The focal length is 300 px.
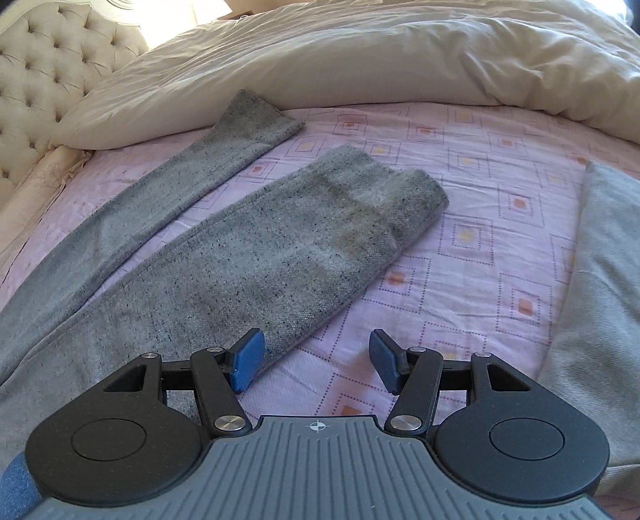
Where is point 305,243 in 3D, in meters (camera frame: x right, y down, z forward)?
(-0.010, -0.019, 0.204)

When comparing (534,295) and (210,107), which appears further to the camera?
(210,107)

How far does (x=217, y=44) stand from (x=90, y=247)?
0.735m

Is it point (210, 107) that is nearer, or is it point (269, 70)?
point (269, 70)

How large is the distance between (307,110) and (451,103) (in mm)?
171

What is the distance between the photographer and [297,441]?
5.2cm

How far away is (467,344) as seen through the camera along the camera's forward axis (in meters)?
0.139

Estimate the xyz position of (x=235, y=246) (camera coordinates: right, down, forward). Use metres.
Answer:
(-0.064, -0.018, 0.220)

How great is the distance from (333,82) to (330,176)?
0.516 feet

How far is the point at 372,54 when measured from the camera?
267 millimetres

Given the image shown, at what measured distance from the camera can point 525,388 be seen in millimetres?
65

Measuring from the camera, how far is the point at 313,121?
30.7 cm

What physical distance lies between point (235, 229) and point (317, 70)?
0.223m

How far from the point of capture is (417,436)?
5.4cm

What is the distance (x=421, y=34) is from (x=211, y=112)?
30.4 cm

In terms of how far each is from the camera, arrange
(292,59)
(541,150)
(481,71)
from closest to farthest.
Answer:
(541,150) < (481,71) < (292,59)

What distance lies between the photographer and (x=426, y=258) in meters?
0.177

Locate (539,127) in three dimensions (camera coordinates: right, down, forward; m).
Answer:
(0.226, -0.147, 0.219)

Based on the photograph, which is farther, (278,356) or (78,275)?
(78,275)

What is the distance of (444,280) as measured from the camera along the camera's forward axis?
0.165 m

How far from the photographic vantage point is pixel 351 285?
0.557 ft

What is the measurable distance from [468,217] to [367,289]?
0.292 ft

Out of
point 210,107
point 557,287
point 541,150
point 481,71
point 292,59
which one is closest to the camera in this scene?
point 557,287
